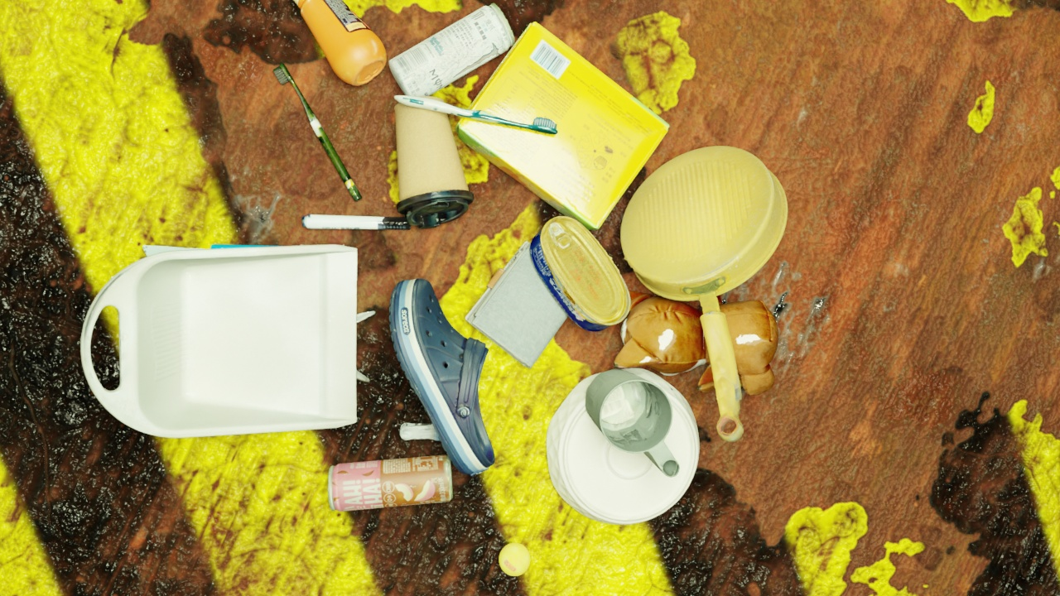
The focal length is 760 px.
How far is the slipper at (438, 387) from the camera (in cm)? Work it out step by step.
Edge pixels: (399, 281), (494, 462)
Real size parallel to the image plane: about 24.4 cm
Size in pixels = sqrt((494 - 399)^2 + (462 - 281)^2) = 204 px
Distance from the camera = focal length * real size / size in pixels = 760 * 24.4 / 204 = 90.9 cm
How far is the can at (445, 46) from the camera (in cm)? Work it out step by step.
Edge pixels: (397, 83), (507, 20)
Real size parallel to the image plane: about 15.2 cm
Size in pixels = sqrt((507 - 397)^2 + (83 - 20)^2) = 127 px
Distance from the camera = focal length * real size / size in pixels = 760 * 15.2 / 127 = 91.0 cm
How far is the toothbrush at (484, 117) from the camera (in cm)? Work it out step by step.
Edge pixels: (394, 97), (557, 128)
Real size parallel to the image plane: about 19.0 cm
Size in pixels = sqrt((557 - 394)^2 + (128 - 97)^2) = 166 px
Distance from the camera = focal length * real size / size in pixels = 760 * 19.0 / 166 = 87.0 cm
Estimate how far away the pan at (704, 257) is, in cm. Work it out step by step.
Edge pixels: (774, 174), (720, 437)
Real size parallel to the image plane: about 30.7 cm
Size in pixels = sqrt((774 - 720)^2 + (437 - 174)^2) = 268 px
Distance from the camera = focal length * real size / size in pixels = 760 * 30.7 / 268 = 87.1 cm
